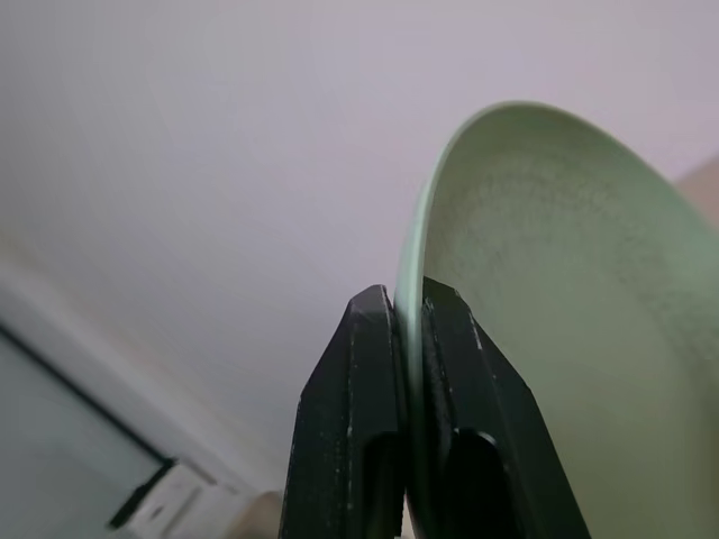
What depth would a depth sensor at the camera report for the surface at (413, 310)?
Approximately 7.5 centimeters.
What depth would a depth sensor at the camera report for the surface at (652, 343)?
Approximately 17.7 centimeters.
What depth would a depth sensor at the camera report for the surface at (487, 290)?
Approximately 13.1 centimeters.
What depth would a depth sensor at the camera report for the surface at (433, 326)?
Approximately 7.2 centimeters.
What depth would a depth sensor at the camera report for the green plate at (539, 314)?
Approximately 14.2 centimeters.
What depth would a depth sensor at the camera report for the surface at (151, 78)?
Approximately 77.6 centimeters.
